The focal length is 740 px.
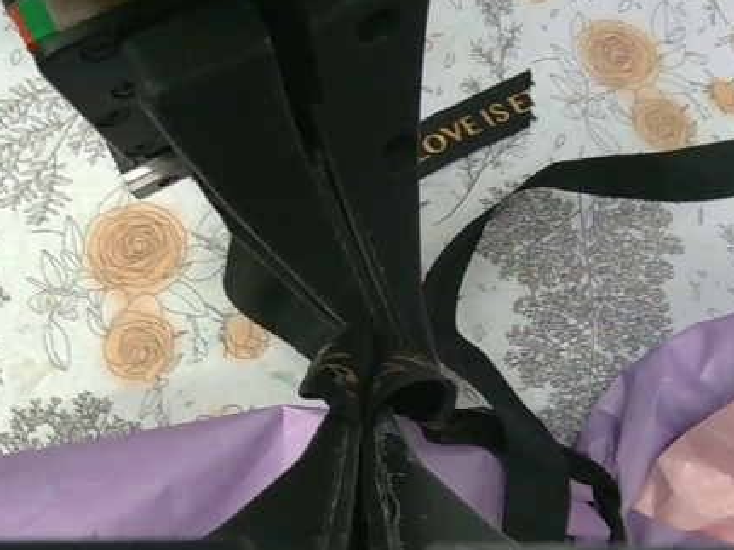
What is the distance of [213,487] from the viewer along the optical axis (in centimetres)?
19.6

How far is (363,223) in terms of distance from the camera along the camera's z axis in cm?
15.6

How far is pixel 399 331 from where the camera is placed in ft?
0.56

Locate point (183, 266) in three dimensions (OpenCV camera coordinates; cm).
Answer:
(-7.3, -0.3, 29.3)

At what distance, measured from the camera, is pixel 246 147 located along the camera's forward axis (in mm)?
130

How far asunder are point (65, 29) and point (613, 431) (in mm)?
214

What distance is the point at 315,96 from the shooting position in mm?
131

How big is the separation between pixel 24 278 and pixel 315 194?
185 mm

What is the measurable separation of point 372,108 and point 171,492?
4.49 inches

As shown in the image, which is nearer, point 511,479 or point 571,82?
point 511,479

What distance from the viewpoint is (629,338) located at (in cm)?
29.8

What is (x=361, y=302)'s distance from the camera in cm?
16.6

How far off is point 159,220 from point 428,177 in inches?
4.46

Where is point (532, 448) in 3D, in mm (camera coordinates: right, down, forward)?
(48, 51, 212)

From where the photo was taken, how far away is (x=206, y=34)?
0.11 m

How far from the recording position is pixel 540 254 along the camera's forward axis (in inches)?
12.18

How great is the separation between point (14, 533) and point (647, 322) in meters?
0.24

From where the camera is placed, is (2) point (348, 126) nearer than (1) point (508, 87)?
Yes

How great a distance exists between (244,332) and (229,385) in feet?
0.07

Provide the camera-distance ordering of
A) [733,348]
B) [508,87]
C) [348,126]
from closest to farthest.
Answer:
1. [348,126]
2. [733,348]
3. [508,87]

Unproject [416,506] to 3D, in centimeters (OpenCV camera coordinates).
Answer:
(0.6, 2.9, 9.0)

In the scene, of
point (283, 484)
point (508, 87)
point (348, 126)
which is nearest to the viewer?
point (283, 484)

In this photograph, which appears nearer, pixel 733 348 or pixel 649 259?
pixel 733 348
